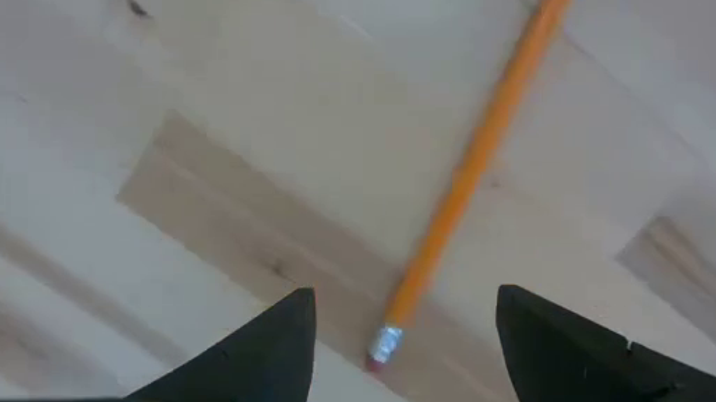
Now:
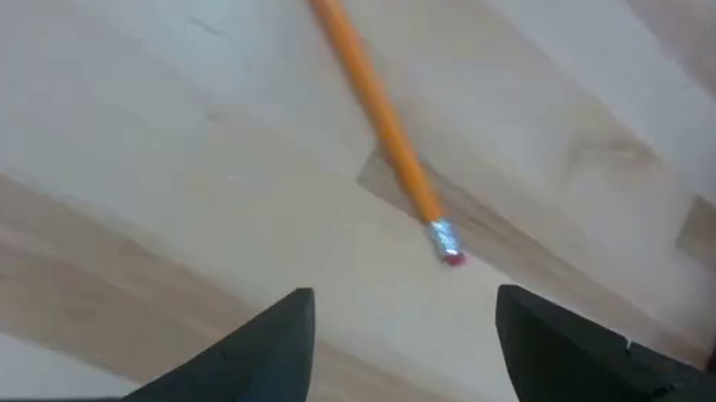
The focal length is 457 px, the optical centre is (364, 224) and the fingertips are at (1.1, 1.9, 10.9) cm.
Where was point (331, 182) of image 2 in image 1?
[590, 256]
